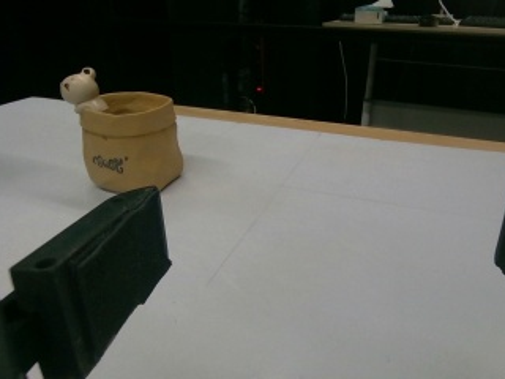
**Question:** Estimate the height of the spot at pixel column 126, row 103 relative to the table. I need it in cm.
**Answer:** It's 6.8 cm up.

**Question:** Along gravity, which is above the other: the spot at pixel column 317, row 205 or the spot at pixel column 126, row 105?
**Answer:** It's the spot at pixel column 126, row 105.

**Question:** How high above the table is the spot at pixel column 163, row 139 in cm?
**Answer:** Its height is 4.9 cm.

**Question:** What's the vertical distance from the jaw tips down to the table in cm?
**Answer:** The drop is 9.9 cm.

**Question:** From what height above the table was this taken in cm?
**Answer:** It's 16.0 cm up.

